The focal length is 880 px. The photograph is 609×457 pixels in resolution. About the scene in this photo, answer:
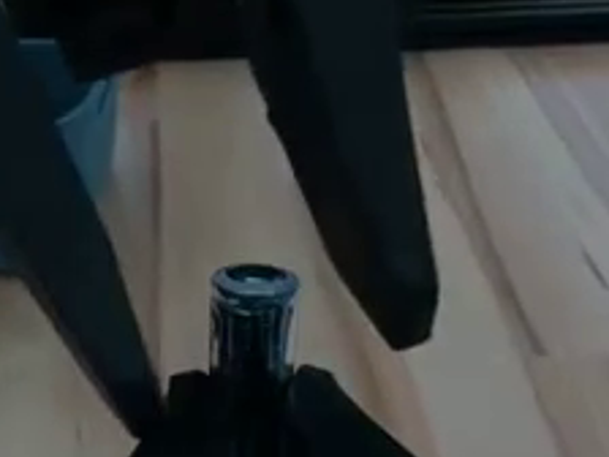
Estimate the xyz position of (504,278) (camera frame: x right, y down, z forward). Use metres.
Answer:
(0.081, 0.021, 0.392)

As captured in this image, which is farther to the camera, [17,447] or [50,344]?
[50,344]

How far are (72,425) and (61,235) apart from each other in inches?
9.43

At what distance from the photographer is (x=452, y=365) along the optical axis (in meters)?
0.35

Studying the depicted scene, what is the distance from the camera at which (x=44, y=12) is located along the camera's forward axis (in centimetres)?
14.4

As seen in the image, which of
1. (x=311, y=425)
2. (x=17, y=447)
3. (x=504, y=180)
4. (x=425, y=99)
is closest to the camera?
(x=311, y=425)

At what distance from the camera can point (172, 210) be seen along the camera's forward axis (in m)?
0.42

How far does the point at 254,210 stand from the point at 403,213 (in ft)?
1.08

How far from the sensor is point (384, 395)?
1.094 feet

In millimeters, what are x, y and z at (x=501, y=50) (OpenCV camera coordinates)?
(114, -106, 562)

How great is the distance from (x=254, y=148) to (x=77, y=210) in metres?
0.38

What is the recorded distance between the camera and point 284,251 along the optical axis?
0.40 m

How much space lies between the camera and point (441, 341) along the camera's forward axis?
1.180 ft

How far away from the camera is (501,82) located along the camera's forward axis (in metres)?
0.53

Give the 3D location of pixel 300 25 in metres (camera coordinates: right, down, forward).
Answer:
(-0.001, -0.022, 0.101)

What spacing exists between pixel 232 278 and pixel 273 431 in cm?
1.9

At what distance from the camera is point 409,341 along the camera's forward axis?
0.306 ft

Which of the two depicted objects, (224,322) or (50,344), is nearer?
(224,322)

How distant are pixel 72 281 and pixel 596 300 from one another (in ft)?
1.08

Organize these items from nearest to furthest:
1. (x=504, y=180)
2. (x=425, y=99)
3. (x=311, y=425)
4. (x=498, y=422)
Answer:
(x=311, y=425)
(x=498, y=422)
(x=504, y=180)
(x=425, y=99)

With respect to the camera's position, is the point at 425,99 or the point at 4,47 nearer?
the point at 4,47

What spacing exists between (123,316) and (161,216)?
1.086 feet

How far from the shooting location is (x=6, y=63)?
0.317 feet
